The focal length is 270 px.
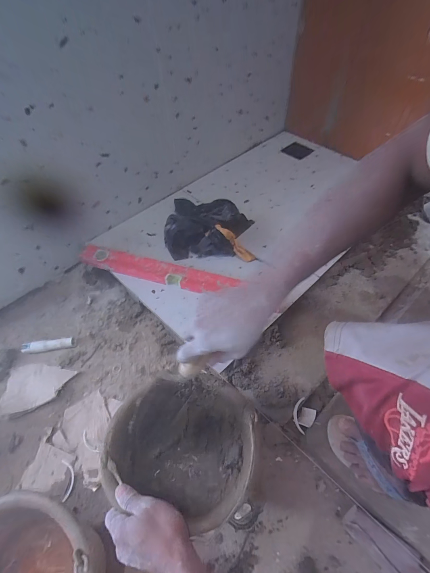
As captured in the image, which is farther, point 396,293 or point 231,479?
point 396,293

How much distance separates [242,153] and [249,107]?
0.489 ft

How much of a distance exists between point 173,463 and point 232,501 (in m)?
0.16

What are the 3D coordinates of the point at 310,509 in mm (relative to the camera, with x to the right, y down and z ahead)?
(192, 447, 460)

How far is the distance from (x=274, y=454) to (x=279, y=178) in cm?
95.1

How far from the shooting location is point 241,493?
0.34 metres

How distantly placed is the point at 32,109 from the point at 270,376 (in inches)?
30.90

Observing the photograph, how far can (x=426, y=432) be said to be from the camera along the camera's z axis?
6.89 inches

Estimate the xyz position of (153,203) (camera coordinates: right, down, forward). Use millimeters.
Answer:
(-210, -274, 1010)

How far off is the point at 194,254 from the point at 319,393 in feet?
1.70

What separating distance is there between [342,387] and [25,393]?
0.73m

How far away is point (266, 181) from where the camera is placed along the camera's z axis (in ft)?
3.51

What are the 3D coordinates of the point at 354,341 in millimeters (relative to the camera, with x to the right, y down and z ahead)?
(131, 54, 238)

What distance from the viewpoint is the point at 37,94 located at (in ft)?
2.17

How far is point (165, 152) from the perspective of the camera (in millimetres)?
959

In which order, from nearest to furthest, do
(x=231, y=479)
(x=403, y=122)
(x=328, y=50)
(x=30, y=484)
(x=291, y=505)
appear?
(x=231, y=479) → (x=291, y=505) → (x=30, y=484) → (x=328, y=50) → (x=403, y=122)

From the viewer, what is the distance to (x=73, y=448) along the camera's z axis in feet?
1.86

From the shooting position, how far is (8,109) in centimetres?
63.1

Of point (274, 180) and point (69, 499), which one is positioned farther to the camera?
point (274, 180)

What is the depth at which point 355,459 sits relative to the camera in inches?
17.88

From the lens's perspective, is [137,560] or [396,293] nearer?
[137,560]

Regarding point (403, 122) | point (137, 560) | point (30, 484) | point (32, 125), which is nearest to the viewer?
point (137, 560)

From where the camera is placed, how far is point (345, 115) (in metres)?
1.19
